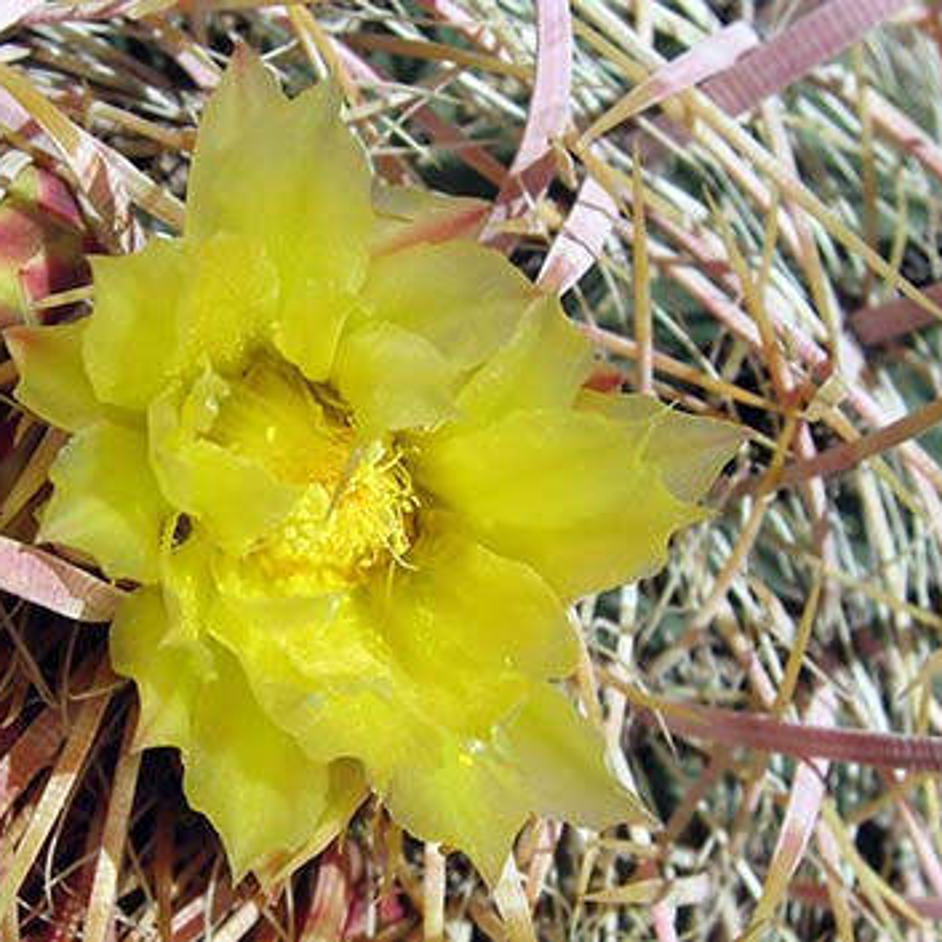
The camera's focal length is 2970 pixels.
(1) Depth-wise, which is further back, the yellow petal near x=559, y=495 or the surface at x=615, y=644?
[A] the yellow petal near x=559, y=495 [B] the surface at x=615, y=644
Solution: [B] the surface at x=615, y=644
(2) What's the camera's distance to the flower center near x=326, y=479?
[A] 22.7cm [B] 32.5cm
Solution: [A] 22.7cm
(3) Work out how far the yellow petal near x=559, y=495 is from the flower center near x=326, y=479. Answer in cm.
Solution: 1.9cm
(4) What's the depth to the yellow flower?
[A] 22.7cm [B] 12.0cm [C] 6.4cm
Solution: [A] 22.7cm
